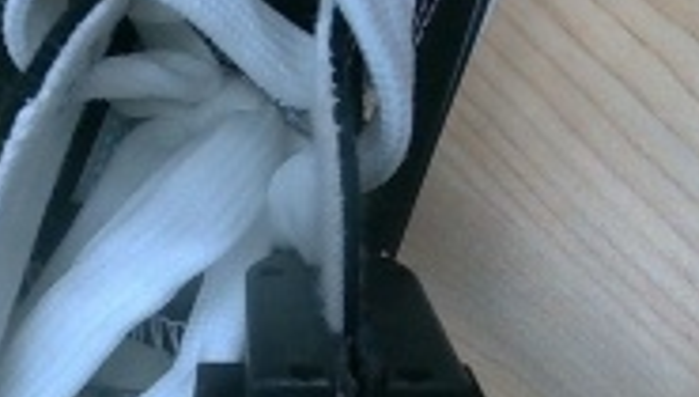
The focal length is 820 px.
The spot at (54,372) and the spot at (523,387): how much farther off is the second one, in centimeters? approx. 4.8 cm
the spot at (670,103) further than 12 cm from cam yes
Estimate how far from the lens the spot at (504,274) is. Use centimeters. approx. 16.4 cm
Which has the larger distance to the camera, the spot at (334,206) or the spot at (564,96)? the spot at (564,96)
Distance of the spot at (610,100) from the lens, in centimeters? approx. 17.6 cm
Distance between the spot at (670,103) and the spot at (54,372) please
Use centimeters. approx. 13.2 cm
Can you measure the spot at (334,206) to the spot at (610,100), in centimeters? approx. 9.9 cm
